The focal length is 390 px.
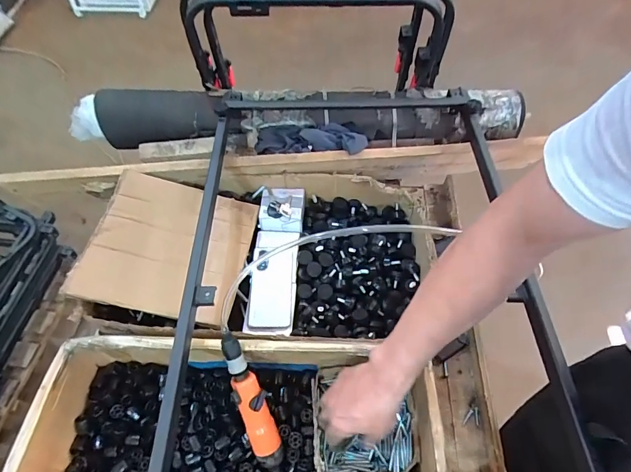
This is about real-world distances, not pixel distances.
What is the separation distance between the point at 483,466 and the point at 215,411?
44.8cm

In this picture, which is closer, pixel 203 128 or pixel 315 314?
pixel 315 314

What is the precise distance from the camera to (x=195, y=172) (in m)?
0.765

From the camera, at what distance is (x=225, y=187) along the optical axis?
79.7 cm

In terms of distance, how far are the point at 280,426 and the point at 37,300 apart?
3.922 ft

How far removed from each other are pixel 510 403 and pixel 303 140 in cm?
105.3

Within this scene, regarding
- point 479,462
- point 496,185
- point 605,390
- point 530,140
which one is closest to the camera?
point 605,390

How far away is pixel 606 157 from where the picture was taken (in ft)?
0.935

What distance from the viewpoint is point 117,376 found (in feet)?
1.983

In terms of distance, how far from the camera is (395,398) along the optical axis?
0.470 metres

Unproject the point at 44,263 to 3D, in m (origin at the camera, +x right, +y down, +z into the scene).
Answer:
(-0.954, 0.096, 1.387)

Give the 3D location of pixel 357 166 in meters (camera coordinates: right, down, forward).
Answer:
(0.083, -0.137, 0.773)

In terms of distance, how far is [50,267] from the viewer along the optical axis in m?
1.403

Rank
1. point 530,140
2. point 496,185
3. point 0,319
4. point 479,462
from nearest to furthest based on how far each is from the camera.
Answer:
point 479,462 → point 530,140 → point 496,185 → point 0,319

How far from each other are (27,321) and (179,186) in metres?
0.956

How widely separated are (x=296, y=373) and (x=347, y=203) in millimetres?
349

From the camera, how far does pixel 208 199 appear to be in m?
0.690

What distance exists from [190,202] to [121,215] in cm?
12.0

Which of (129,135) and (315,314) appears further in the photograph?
(129,135)

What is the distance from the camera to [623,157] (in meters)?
0.277

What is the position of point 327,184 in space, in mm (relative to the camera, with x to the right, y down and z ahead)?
(23, -102, 777)

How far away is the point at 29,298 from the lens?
1343 mm
